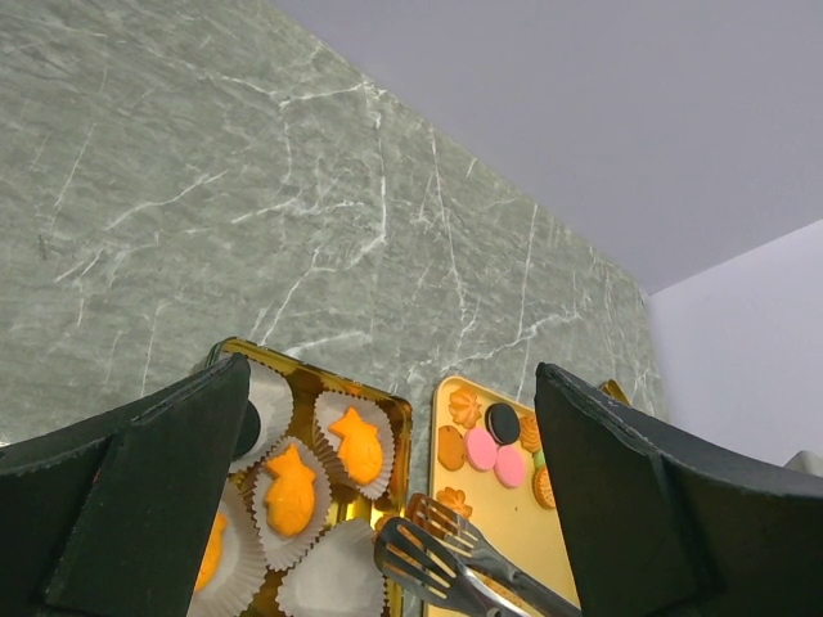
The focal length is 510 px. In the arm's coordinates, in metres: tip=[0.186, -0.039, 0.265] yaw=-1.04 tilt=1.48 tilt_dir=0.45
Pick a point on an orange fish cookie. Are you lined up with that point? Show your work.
Orange fish cookie: pixel (289, 495)
Going straight down, the gripper lands at: (135, 504)
Error right in the image ≈ 0.093 m
Error up in the image ≈ 0.017 m
Image right, in the arm's axes = (cos(yaw), sin(yaw)) = (cos(-1.04), sin(-1.04)) = (0.506, -0.862)
Image up, in the arm's axes = (-sin(yaw), cos(yaw)) = (0.862, 0.506)
Move = error right × image right + error up × image up = 0.093 × (0.506, -0.862) + 0.017 × (0.862, 0.506) = (0.062, -0.072) m
Target = tip + move = (0.186, -0.039) + (0.062, -0.072) = (0.248, -0.111) m
Length of the move = √(0.062² + (-0.072)²) = 0.095 m
Lined up (within 0.02 m)? 0.095 ≥ 0.02, so no
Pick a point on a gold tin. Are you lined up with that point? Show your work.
Gold tin: pixel (306, 379)
Going straight down, the gripper lands at: (135, 504)
Error right in the image ≈ 0.093 m
Error up in the image ≈ 0.108 m
Image right, in the arm's axes = (cos(yaw), sin(yaw)) = (cos(-1.04), sin(-1.04)) = (0.506, -0.862)
Image up, in the arm's axes = (-sin(yaw), cos(yaw)) = (0.862, 0.506)
Move = error right × image right + error up × image up = 0.093 × (0.506, -0.862) + 0.108 × (0.862, 0.506) = (0.140, -0.026) m
Target = tip + move = (0.186, -0.039) + (0.140, -0.026) = (0.326, -0.065) m
Length of the move = √(0.140² + (-0.026)²) = 0.142 m
Lined up (within 0.02 m)? 0.142 ≥ 0.02, so no
